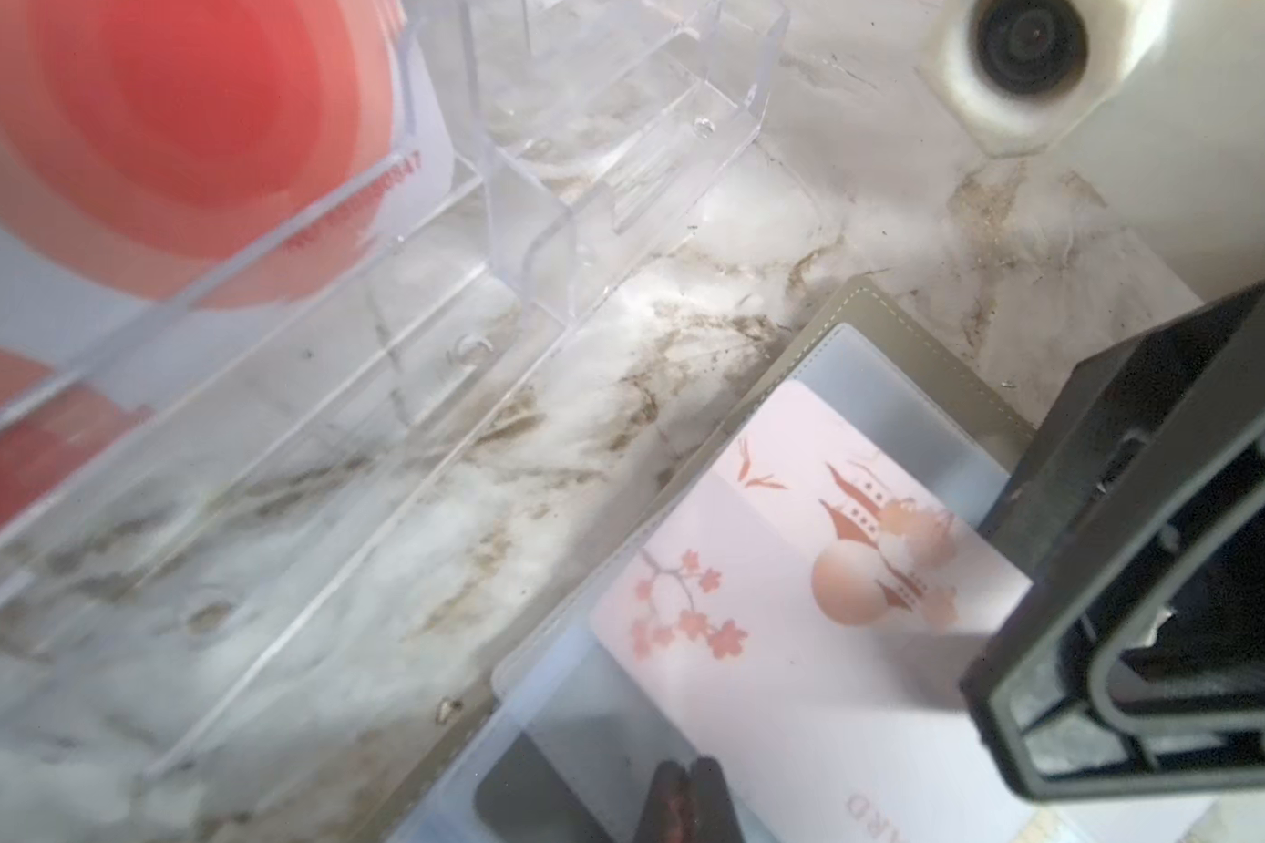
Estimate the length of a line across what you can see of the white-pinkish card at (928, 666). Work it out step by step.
True size ≈ 5.6 cm
Opposite edges: (764, 821), (1024, 577)
Size in pixels = √((1024 − 764)² + (821 − 577)²) = 357 px
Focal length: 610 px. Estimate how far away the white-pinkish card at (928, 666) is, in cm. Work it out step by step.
Distance from the camera = focal length × true size ÷ size in pixels = 610 × 5.6 ÷ 357 = 9.6 cm
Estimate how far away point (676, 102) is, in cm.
17.6
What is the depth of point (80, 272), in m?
0.069
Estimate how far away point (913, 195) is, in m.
0.197
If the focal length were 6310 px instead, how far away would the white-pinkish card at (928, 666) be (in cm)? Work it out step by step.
Distance from the camera = focal length × true size ÷ size in pixels = 6310 × 5.6 ÷ 357 = 99.0 cm
